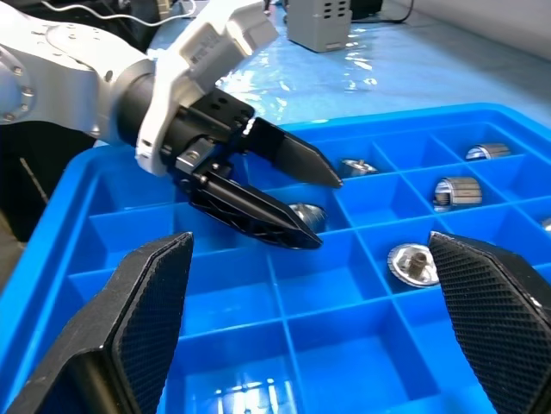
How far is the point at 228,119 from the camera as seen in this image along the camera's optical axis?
0.669 ft

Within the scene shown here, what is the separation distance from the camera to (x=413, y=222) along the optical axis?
0.21 meters

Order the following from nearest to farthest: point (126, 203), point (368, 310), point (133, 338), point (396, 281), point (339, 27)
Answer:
point (133, 338), point (368, 310), point (396, 281), point (126, 203), point (339, 27)

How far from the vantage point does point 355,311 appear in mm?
164

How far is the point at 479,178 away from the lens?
240 mm

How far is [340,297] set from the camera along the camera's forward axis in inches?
8.06

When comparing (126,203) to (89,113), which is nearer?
(89,113)

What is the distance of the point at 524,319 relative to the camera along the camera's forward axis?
0.07 metres

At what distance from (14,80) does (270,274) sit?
17.9cm

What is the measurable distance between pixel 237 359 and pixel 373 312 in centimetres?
7.2

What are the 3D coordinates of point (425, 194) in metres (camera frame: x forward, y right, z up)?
(0.254, 0.117, 0.010)

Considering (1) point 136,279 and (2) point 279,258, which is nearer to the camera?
(1) point 136,279

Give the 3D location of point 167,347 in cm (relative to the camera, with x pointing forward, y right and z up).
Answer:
(7.8, -2.4, -3.2)

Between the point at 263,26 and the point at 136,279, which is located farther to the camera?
the point at 263,26

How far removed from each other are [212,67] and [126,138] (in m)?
0.07

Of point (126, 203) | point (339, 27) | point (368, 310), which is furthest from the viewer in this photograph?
point (339, 27)

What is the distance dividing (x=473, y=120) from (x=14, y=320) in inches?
13.20

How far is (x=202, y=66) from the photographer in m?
0.19

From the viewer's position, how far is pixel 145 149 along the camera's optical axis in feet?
0.62

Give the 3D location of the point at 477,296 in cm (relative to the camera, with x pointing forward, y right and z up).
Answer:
(7.9, 4.9, -2.1)

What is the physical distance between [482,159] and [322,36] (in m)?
0.45

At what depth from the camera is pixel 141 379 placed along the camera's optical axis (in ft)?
0.21

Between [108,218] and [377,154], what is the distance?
0.20 m
